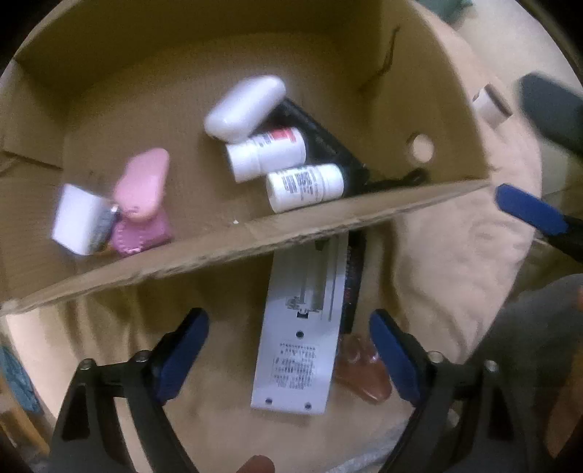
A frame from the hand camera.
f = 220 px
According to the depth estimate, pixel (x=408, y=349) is 7 cm from the camera.
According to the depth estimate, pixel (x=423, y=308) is 16 cm from the camera.
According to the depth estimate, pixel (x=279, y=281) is 13 cm from the camera.
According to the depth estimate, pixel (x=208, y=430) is 12 cm from the camera.
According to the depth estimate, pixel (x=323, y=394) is 11 cm from the camera.
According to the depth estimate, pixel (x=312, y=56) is 15 cm from the camera.
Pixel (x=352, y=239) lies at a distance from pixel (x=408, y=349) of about 9 cm.
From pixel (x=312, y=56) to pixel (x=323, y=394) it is 26 cm.
